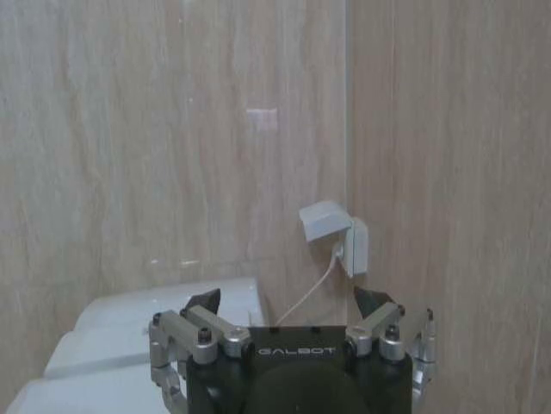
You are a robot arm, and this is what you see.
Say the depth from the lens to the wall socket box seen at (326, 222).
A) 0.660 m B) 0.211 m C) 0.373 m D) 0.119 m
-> A) 0.660 m
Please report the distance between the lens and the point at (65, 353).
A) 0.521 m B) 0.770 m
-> A) 0.521 m
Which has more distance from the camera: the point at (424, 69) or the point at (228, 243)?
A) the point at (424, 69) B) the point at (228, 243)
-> B) the point at (228, 243)
